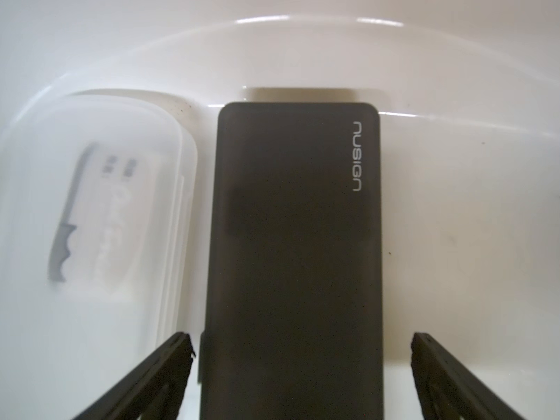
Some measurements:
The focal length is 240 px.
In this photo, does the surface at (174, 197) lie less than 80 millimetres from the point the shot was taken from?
no
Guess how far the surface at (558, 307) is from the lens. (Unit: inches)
4.2
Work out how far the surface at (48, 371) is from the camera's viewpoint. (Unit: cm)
11.6
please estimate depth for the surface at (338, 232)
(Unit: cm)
9.8
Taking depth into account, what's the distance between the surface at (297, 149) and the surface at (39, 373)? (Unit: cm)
15.2
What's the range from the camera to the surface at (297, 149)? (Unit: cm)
10.4
